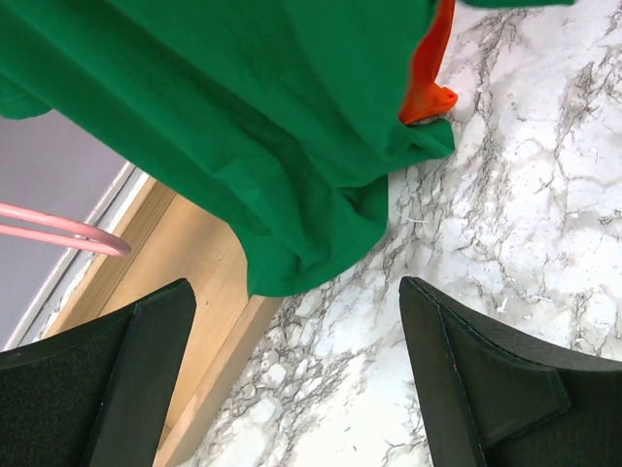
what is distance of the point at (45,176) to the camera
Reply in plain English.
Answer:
The point at (45,176) has a depth from the camera of 512 mm.
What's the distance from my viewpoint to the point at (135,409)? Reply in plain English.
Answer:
Looking through the camera, the point at (135,409) is about 99 mm away.
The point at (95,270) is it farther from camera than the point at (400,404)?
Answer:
yes
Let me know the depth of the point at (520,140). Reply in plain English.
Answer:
In camera coordinates, the point at (520,140) has a depth of 455 mm.
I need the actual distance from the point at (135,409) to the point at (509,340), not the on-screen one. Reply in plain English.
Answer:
The estimated distance from the point at (509,340) to the point at (135,409) is 94 mm.
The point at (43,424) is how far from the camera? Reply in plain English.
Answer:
The distance between the lens and the point at (43,424) is 65 mm.
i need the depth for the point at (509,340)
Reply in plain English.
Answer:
The point at (509,340) appears at a camera distance of 84 mm.
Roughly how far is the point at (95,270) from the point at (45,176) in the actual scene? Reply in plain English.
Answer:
The straight-line distance between the point at (95,270) and the point at (45,176) is 150 mm.
